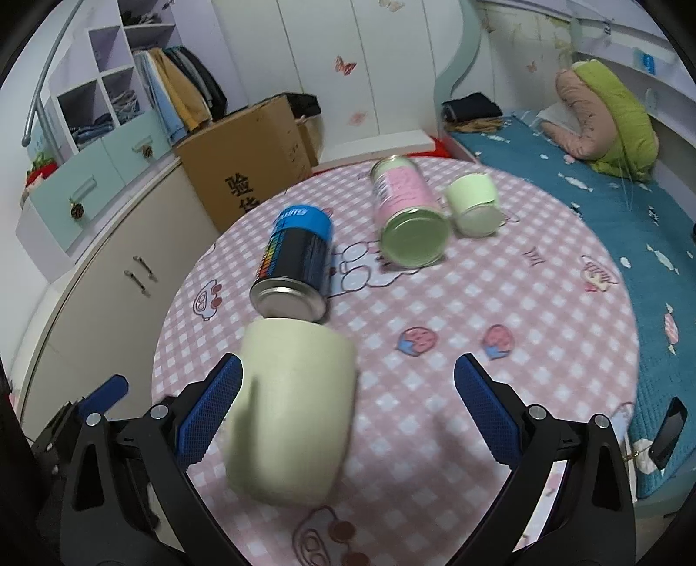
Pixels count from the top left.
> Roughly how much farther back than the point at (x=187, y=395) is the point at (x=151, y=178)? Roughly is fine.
roughly 774 millimetres
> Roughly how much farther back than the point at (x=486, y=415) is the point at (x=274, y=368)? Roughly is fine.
roughly 53 millimetres
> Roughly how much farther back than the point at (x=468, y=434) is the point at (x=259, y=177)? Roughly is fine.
roughly 839 millimetres
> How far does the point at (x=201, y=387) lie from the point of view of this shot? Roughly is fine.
roughly 83 millimetres
